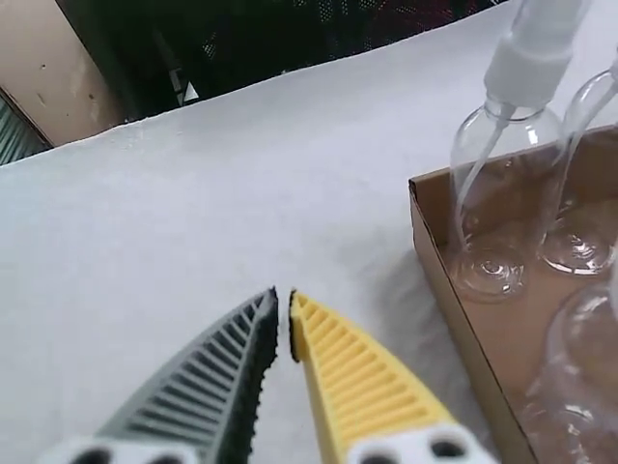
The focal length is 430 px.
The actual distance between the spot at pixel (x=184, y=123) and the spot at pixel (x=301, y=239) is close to 0.21 m.
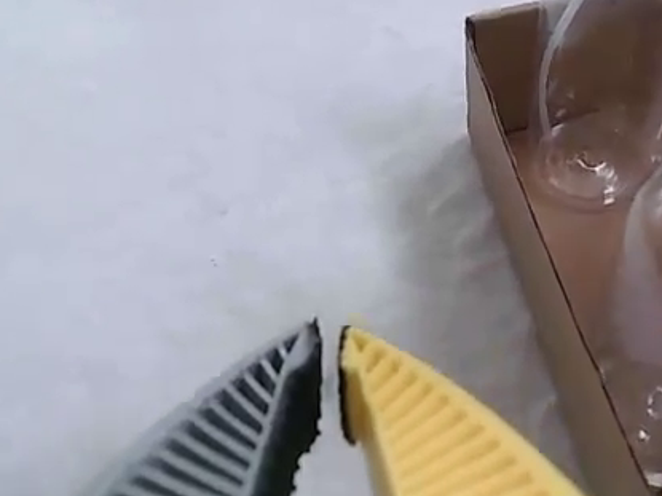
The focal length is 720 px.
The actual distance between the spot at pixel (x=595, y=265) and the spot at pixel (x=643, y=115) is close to 0.05 m.
